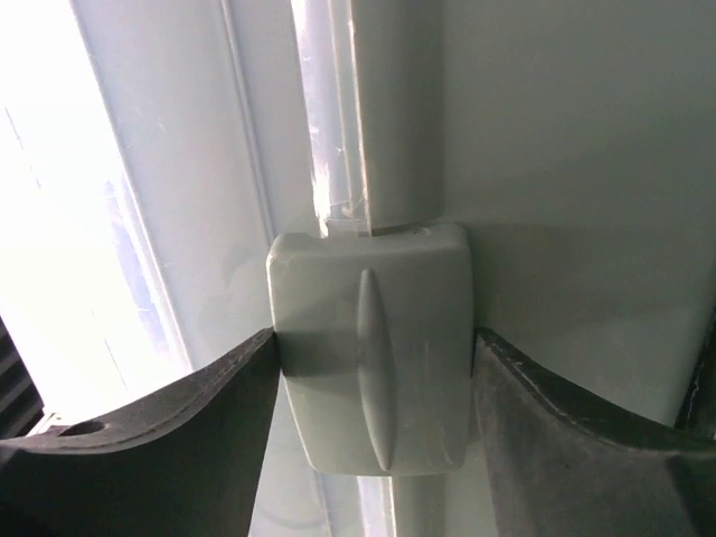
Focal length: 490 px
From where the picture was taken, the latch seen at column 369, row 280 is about 5.0 inches away.
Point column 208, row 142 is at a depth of 5.4 inches.
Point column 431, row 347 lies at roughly 5.2 inches from the camera.
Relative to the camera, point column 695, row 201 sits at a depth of 4.8 inches.
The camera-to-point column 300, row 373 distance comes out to 5.6 inches.
